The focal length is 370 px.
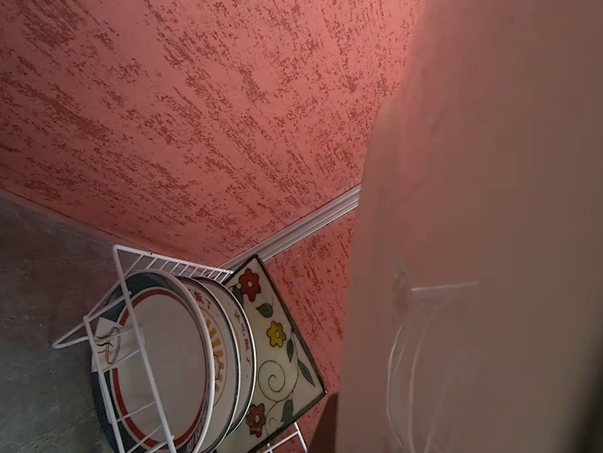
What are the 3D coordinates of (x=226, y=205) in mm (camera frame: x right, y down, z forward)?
(-138, -41, 762)

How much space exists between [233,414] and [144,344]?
125 mm

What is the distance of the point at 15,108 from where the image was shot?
0.460 m

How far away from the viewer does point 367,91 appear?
2.065 feet

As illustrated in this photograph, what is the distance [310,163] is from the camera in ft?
2.469

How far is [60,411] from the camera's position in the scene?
1.494 ft

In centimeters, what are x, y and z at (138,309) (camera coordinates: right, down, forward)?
(-18.2, 8.8, 48.0)

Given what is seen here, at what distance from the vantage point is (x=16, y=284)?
1.576ft

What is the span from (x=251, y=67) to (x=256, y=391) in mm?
419

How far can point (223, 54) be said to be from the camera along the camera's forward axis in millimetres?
479

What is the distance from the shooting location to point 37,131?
49.4 cm

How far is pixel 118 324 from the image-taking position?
495 millimetres

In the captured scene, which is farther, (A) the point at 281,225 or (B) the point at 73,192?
(A) the point at 281,225

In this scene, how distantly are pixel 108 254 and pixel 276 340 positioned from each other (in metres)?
0.297

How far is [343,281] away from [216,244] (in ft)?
0.978

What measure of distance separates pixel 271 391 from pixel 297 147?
1.240ft

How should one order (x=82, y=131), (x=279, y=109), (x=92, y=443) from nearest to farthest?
1. (x=92, y=443)
2. (x=82, y=131)
3. (x=279, y=109)

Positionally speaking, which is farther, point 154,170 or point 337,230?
point 337,230

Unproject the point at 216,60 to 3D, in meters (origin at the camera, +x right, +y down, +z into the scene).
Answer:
(-0.103, -0.197, 0.484)

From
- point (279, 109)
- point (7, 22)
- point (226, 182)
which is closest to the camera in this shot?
point (7, 22)

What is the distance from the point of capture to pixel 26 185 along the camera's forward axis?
557 mm

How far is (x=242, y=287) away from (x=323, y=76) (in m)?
0.321

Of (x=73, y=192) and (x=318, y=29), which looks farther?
(x=73, y=192)
